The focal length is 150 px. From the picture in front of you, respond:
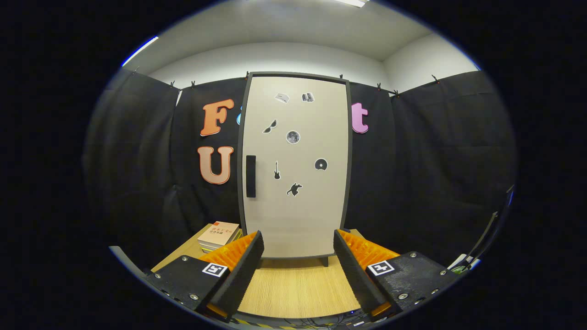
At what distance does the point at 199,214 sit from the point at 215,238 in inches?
25.37

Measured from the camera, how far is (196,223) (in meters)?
1.033

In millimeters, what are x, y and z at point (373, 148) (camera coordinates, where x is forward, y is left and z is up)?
(1060, -594, 204)

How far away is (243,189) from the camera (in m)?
0.407

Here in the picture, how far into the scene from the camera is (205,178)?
1006 millimetres

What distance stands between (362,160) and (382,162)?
0.618 ft

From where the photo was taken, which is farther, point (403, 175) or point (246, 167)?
point (403, 175)

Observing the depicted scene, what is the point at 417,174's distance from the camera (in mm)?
827

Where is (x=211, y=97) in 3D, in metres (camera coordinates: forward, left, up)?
(0.926, 0.689, 0.674)

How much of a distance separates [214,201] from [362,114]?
1.404m

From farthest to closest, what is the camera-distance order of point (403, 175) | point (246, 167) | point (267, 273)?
point (403, 175), point (267, 273), point (246, 167)

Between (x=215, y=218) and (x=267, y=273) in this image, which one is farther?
(x=215, y=218)

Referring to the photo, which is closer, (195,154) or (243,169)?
(243,169)

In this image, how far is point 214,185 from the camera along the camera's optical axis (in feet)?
3.345

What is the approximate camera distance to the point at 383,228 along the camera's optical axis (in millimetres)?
1071

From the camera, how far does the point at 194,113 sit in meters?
0.929

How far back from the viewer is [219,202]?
1.042 meters

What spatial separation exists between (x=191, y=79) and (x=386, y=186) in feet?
7.006

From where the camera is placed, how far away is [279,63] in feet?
3.156

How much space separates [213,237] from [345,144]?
28.34 inches

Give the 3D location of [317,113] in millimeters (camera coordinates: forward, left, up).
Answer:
(416, -60, 197)

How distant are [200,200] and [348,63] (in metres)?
1.912

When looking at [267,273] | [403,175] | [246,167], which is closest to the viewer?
[246,167]
